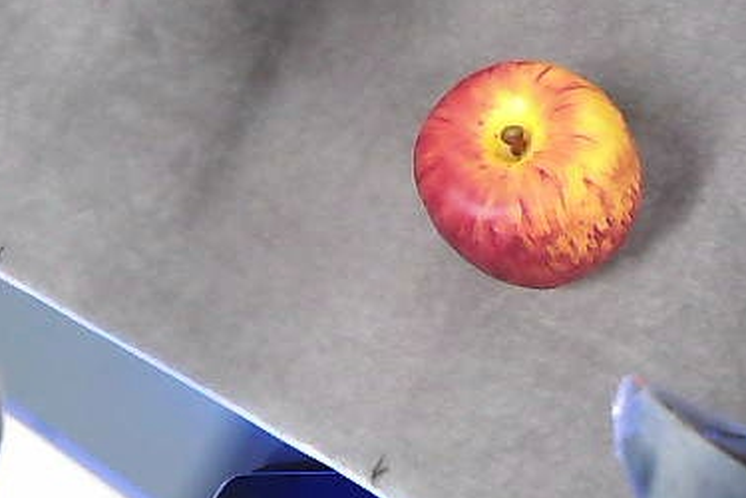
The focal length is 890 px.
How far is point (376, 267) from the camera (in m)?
0.35
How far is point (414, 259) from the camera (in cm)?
34.9
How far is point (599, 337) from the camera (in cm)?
31.2
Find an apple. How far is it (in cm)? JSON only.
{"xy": [530, 172], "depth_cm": 27.2}
